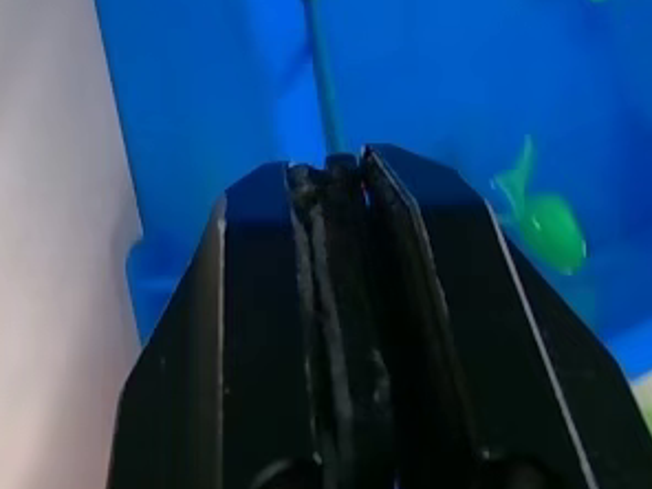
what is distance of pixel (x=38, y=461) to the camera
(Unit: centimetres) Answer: 19.5 centimeters
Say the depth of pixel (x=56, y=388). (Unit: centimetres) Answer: 19.8 centimeters
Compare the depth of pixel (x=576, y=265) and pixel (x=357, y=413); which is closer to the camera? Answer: pixel (x=357, y=413)
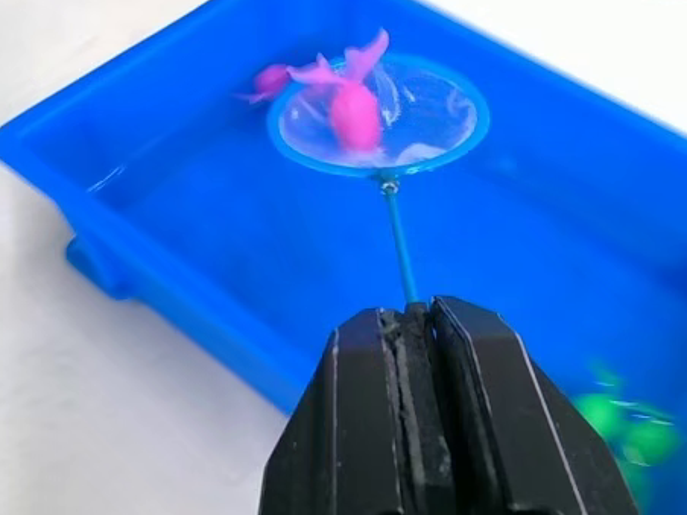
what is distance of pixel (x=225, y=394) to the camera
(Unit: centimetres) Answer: 26.6 centimeters
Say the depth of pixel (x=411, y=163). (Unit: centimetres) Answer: 19.9 centimeters
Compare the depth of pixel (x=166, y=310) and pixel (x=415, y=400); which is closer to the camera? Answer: pixel (x=415, y=400)
